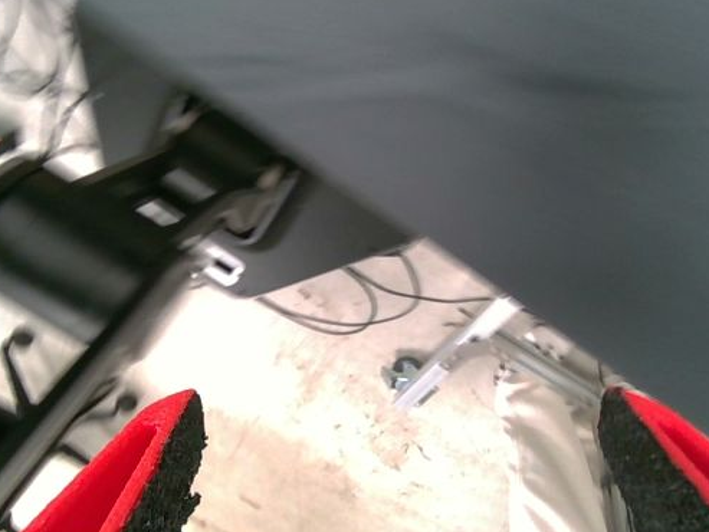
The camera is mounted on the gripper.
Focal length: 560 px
Say which is nearer to the lens: the surface at (524, 98) or the surface at (268, 453).
[1] the surface at (524, 98)
[2] the surface at (268, 453)
[1] the surface at (524, 98)
From the surface at (449, 447), how far is the surface at (518, 347)?
[1] 66.7 centimeters
[2] 25.4 centimeters
[3] 41.2 centimeters
[1] 66.7 centimeters
For the surface at (167, 422) and the surface at (449, 447), whose distance to the camera is larger?
[1] the surface at (449, 447)
[2] the surface at (167, 422)
[1] the surface at (449, 447)
dist the surface at (261, 286) to the surface at (524, 98)?
[1] 46.4 centimeters
[2] 22.0 centimeters
[3] 97.9 centimeters
[4] 10.4 centimeters
[3] 97.9 centimeters
State how much farther from the camera the surface at (518, 347) is than the surface at (676, 55).
[1] 131.9 centimeters
[2] 268.5 centimeters
[1] 131.9 centimeters
Determine whether the surface at (261, 286) is located at a distance greater than 270 centimeters from the camera.
[1] Yes
[2] No
[2] No
Give me the direct distance from the surface at (268, 453) to the surface at (676, 55).
[1] 57.7 centimeters
[2] 91.5 centimeters
[3] 145.0 centimeters
[4] 229.8 centimeters
[4] 229.8 centimeters
